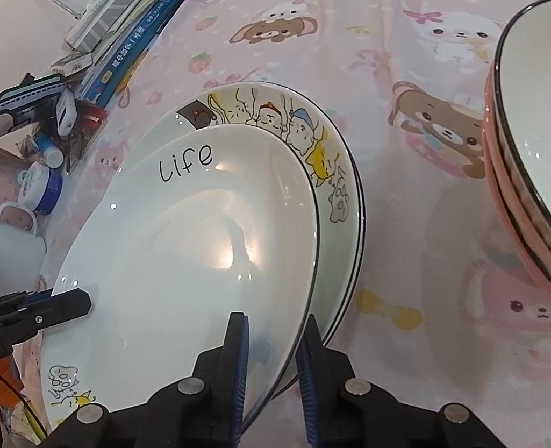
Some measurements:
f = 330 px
I want to know how far the spot at (328, 105) is from the camera.
20.7 centimetres
Which of the spot at (302, 180) and the spot at (211, 114) is at the greater distance from the camera?
the spot at (211, 114)
Which of the two, the spot at (281, 111) or the spot at (421, 402), is further from the camera?
the spot at (281, 111)
the depth at the spot at (80, 30)?
38.1 centimetres
Determine whether the spot at (260, 429) is positioned at a distance of less than 9.4 centimetres from the camera. Yes or no?
no
I want to know how far the spot at (328, 105) is from the spot at (211, 114).
7.7 centimetres
